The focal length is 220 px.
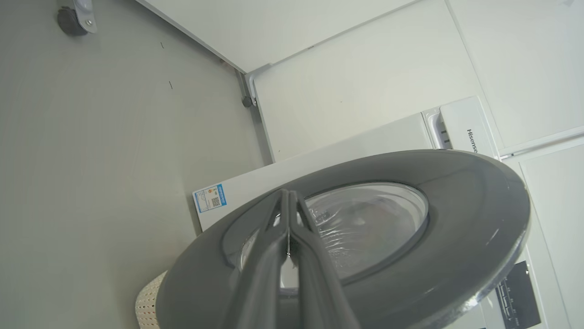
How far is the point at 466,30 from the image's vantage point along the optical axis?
0.89 metres

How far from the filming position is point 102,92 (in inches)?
17.80

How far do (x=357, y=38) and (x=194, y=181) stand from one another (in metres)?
0.98

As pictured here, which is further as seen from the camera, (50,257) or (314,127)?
(314,127)

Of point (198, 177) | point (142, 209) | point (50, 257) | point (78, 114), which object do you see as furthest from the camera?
point (198, 177)

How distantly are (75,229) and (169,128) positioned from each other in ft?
1.13

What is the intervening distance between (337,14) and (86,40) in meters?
0.90

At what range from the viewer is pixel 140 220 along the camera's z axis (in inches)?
18.72

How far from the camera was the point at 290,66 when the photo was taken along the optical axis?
1155 mm

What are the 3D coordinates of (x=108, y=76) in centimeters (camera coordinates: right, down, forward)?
(-40.9, -22.1, 47.2)

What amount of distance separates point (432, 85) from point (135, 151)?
111.1 centimetres

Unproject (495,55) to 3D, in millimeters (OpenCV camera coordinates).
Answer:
(817, -484, 854)

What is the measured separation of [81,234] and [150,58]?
1.616 feet

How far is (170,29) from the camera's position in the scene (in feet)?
2.38

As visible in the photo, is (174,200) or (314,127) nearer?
(174,200)

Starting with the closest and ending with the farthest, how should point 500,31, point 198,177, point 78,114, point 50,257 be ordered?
point 50,257
point 78,114
point 198,177
point 500,31

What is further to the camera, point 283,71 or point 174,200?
point 283,71

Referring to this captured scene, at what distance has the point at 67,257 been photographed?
0.34 meters

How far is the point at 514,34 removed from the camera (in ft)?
2.73

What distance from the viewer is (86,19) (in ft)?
1.46

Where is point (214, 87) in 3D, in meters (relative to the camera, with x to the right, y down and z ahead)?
(-0.332, -0.375, 0.934)

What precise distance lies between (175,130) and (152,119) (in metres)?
0.08

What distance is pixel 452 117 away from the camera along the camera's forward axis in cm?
47.9
